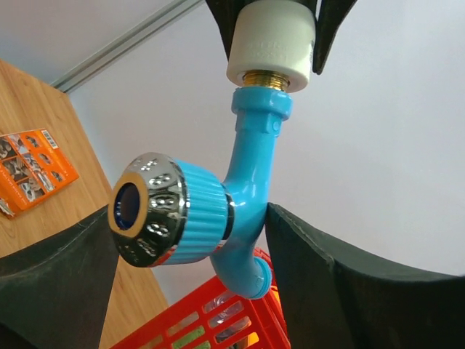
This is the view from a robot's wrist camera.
Starting at the faucet and applying the offset to the white end fitting twice, on which side of the white end fitting do you land, right or left?
right
Scanning the photo from the right edge inward, does the white end fitting show up later than the faucet?
no
If the photo is trimmed a little at a time from the bottom, which of the white end fitting or the faucet gets cut off first?
the faucet
